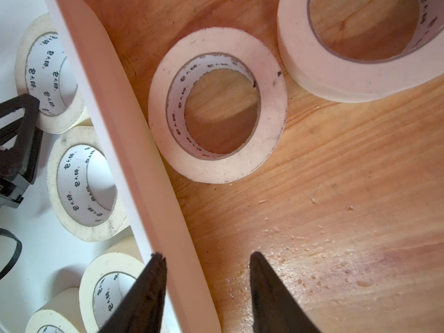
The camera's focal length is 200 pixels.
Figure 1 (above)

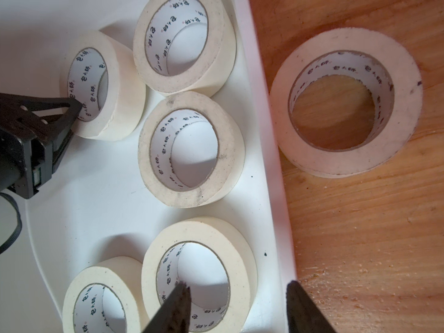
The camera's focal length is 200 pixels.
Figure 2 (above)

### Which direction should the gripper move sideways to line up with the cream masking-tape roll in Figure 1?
Left.

